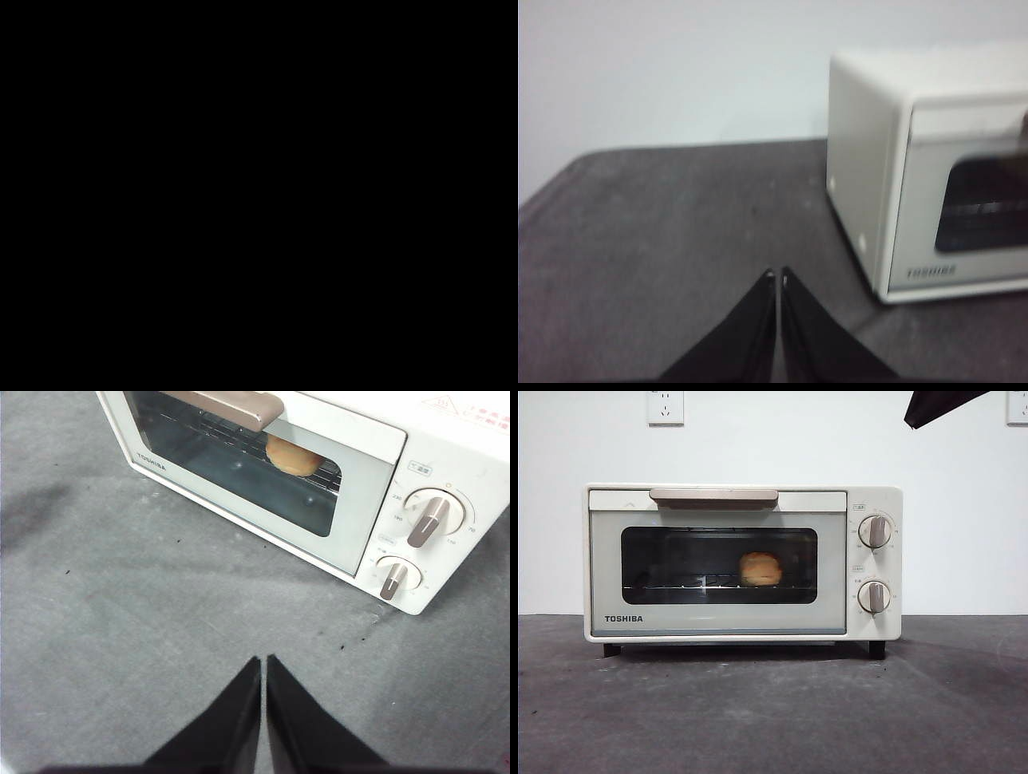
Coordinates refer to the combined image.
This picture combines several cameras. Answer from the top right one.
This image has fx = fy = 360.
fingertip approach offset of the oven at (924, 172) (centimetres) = 12.4
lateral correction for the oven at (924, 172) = right
